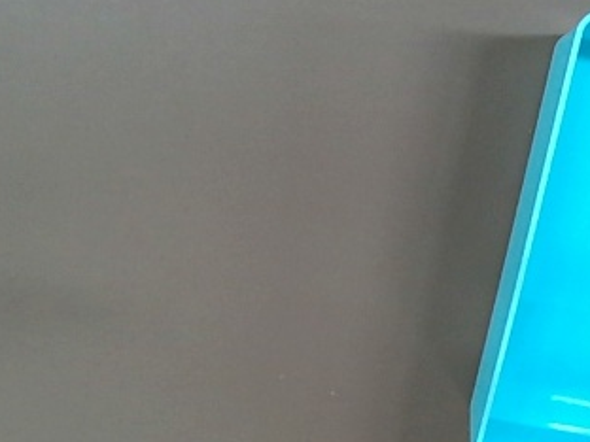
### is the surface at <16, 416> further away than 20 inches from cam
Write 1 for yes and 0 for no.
1

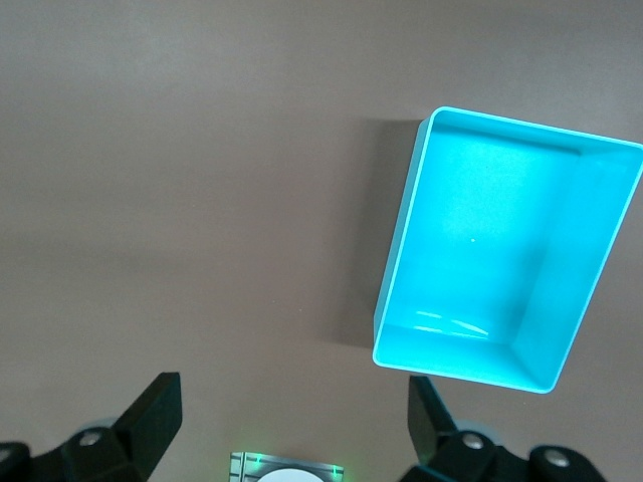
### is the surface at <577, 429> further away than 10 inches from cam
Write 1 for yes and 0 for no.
1

